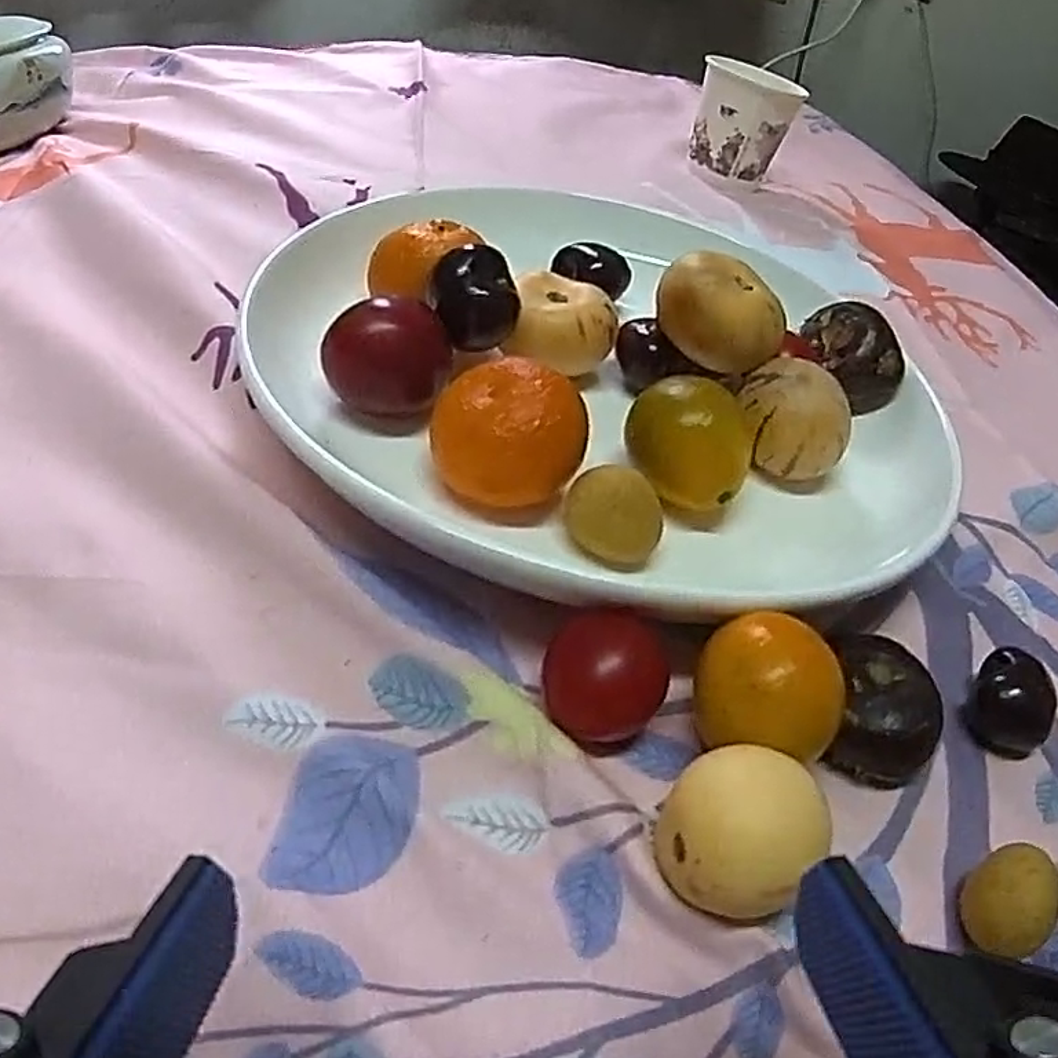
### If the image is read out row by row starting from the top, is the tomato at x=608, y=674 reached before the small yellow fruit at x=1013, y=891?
yes

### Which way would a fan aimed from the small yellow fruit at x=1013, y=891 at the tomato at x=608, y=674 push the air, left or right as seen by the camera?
left

